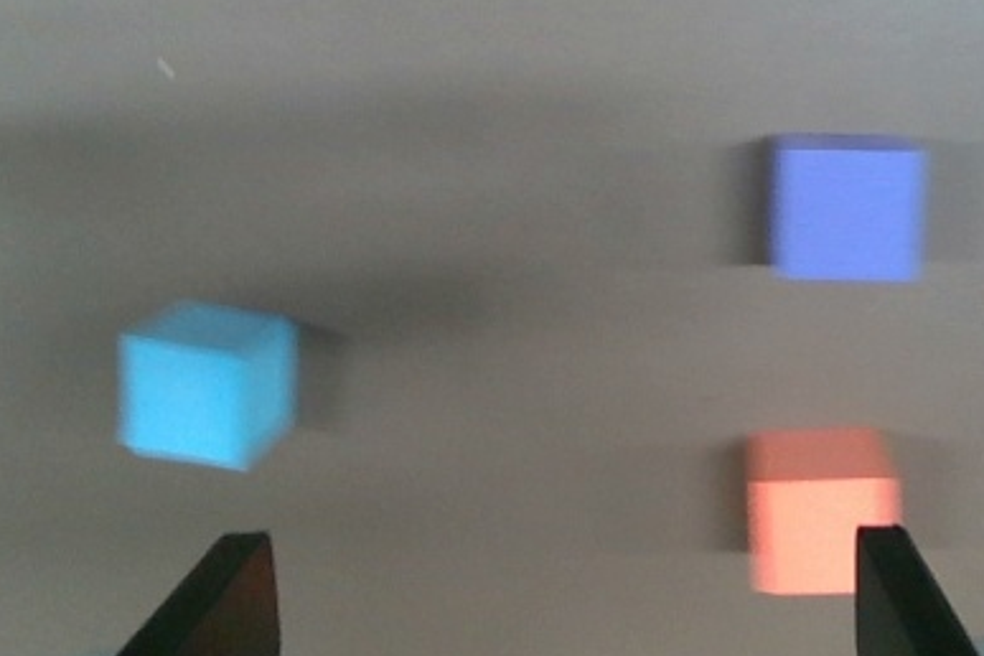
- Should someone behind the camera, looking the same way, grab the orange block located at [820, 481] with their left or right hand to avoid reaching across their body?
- right
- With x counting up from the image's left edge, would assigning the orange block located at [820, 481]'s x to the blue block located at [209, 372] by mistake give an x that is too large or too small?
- too large
